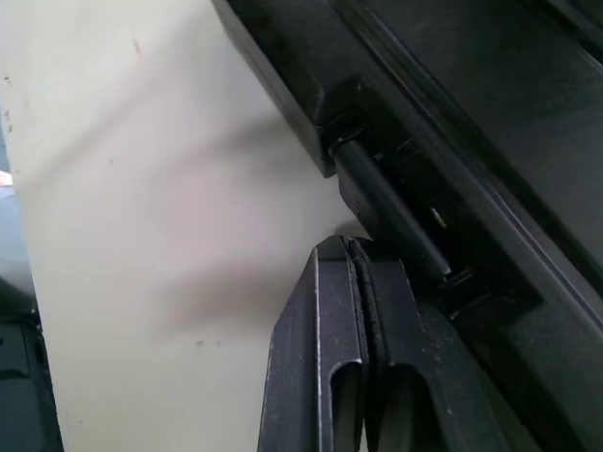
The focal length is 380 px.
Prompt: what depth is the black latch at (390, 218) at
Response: 7.6cm.

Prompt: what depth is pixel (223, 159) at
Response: 11.4cm.

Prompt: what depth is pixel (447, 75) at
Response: 7.4cm.

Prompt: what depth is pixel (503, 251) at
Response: 6.5cm.

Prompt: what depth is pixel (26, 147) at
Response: 13.1cm.

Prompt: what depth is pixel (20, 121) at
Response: 13.5cm.

